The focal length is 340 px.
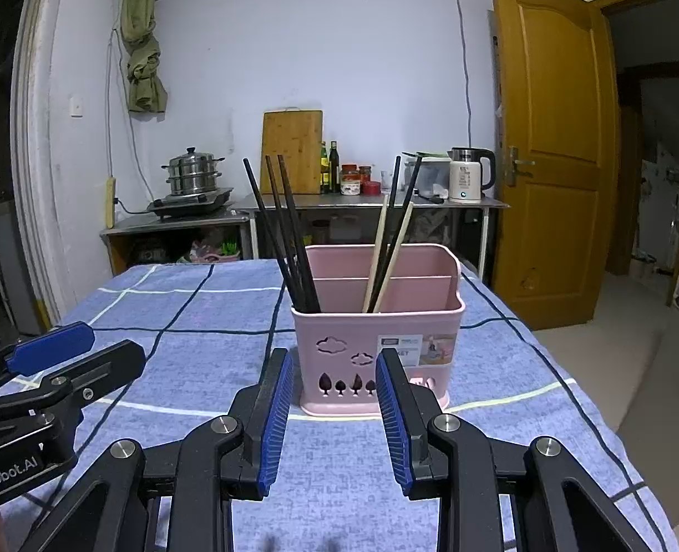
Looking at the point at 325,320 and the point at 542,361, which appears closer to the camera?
the point at 325,320

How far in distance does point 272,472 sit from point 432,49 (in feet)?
6.51

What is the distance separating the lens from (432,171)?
5.010 ft

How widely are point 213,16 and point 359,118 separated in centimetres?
104.5

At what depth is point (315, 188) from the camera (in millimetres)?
1668

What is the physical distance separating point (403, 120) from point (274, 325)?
60.69 inches

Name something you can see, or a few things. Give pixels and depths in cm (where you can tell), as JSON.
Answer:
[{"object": "pink utensil basket", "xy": [377, 340]}, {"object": "blue checked tablecloth", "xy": [201, 346], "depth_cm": 41.7}]

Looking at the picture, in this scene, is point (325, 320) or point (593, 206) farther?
point (593, 206)

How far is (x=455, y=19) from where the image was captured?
142.8 centimetres

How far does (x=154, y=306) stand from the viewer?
1.729 feet

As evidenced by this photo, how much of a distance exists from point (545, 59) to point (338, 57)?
106.9 cm

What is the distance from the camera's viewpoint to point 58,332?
141mm

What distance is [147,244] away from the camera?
148.4 centimetres

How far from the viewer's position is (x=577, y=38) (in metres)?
1.13

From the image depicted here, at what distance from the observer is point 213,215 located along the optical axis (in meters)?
1.36

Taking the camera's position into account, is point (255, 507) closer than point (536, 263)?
Yes

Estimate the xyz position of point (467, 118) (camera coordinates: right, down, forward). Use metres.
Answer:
(0.706, -0.863, 1.643)

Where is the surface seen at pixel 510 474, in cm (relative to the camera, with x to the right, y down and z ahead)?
(4.1, 4.7, 6.4)
